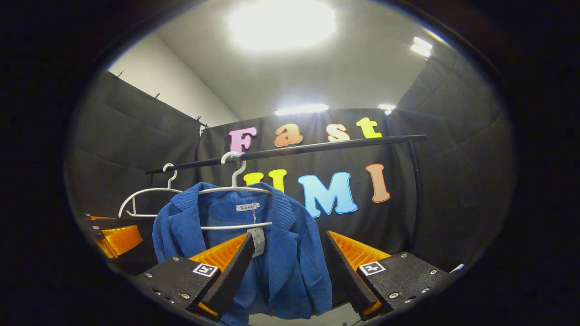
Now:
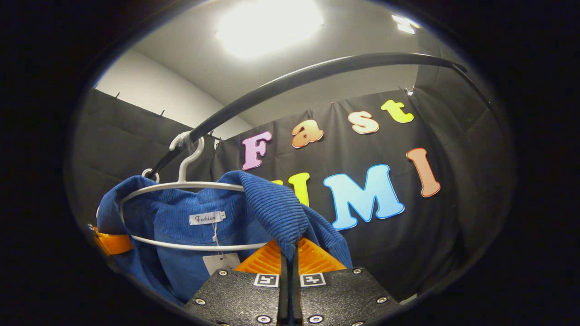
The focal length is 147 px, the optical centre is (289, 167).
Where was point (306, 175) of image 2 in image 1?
[284, 172]
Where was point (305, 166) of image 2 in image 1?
[283, 164]
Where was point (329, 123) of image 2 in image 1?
[309, 129]
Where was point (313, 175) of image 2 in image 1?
[290, 172]
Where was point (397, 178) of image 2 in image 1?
[355, 184]
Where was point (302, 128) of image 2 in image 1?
[285, 129]
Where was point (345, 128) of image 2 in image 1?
[322, 136]
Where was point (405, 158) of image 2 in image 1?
[364, 170]
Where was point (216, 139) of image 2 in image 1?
[202, 125]
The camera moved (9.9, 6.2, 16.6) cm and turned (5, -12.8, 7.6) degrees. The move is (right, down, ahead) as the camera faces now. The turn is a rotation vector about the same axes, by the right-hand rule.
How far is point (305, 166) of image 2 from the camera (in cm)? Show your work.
Match in image 1: (283, 164)
Lens distortion: small
Corrected for the turn = (283, 164) rotated by (-5, 12.8, -7.6) degrees = (317, 176)
Shift in x = 317 - 305 = 12 px
Pixels from centre = 317 - 289 = 28 px
Depth = (focal length × move right - pixels from centre × move ahead) / shift = (147 × 9.9 - 28 × 16.6) / 12 = (1455.3 - 464.8) / 12 = 990.5 / 12 = 82.5 cm
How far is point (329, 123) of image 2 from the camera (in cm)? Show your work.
Match in image 1: (309, 129)
Lens distortion: too large to triangulate
Depth by eye ≈ 92.4 cm
